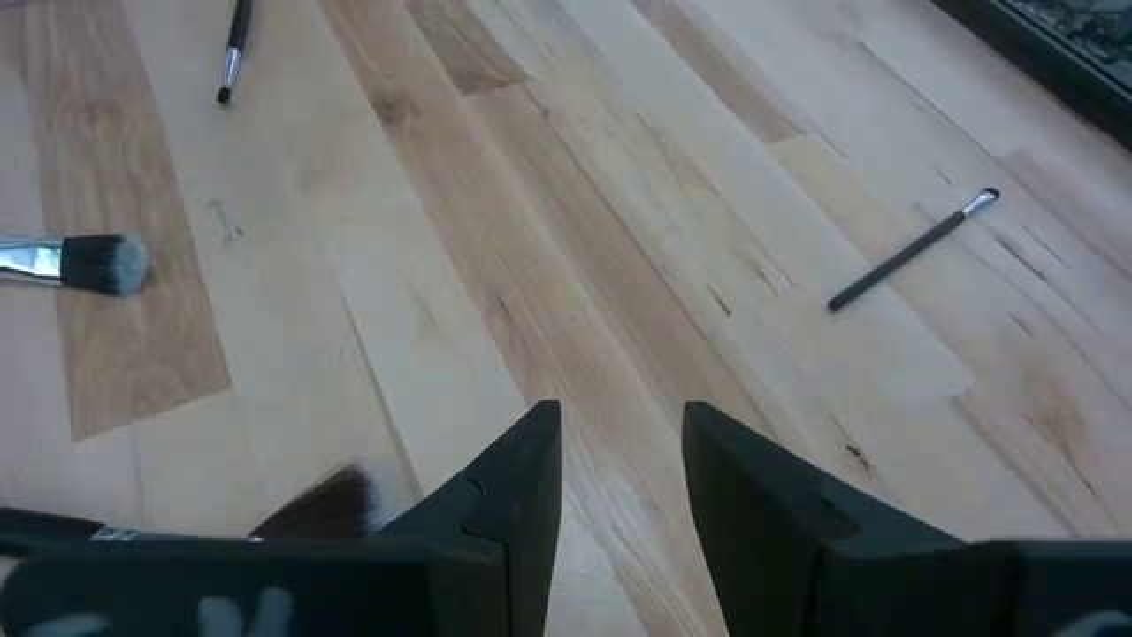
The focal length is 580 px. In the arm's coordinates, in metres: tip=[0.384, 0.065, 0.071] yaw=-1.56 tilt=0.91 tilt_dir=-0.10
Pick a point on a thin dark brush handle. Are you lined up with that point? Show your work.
Thin dark brush handle: at (948, 223)
Where the gripper would land if it went straight down: (561, 520)
Offset right in the picture ≈ 0.193 m
Offset up in the picture ≈ 0.148 m
Picture right, in the arm's axes = (cos(yaw), sin(yaw)) = (cos(-1.56), sin(-1.56)) = (0.011, -1.000)
Picture up, in the arm's axes = (-sin(yaw), cos(yaw)) = (1.000, 0.011)
Move = offset right * picture right + offset up * picture up = 0.193 * (0.011, -1.000) + 0.148 * (1.000, 0.011) = (0.150, -0.191) m
Target = tip + move = (0.384, 0.065) + (0.150, -0.191) = (0.534, -0.126) m
Length of the move = sqrt(0.150^2 + (-0.191)^2) = 0.243 m
Lined up (within 0.02 m)? 0.243 >= 0.02, so no
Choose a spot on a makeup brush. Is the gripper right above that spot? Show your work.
Makeup brush: at (96, 264)
Where the gripper would land if it went straight down: (561, 520)
Offset right in the picture ≈ -0.164 m
Offset up in the picture ≈ 0.078 m
Picture right, in the arm's axes = (cos(yaw), sin(yaw)) = (cos(-1.56), sin(-1.56)) = (0.011, -1.000)
Picture up, in the arm's axes = (-sin(yaw), cos(yaw)) = (1.000, 0.011)
Move = offset right * picture right + offset up * picture up = -0.164 * (0.011, -1.000) + 0.078 * (1.000, 0.011) = (0.076, 0.165) m
Target = tip + move = (0.384, 0.065) + (0.076, 0.165) = (0.460, 0.230) m
Length of the move = sqrt(0.076^2 + 0.165^2) = 0.182 m
Lined up (within 0.02 m)? 0.182 >= 0.02, so no
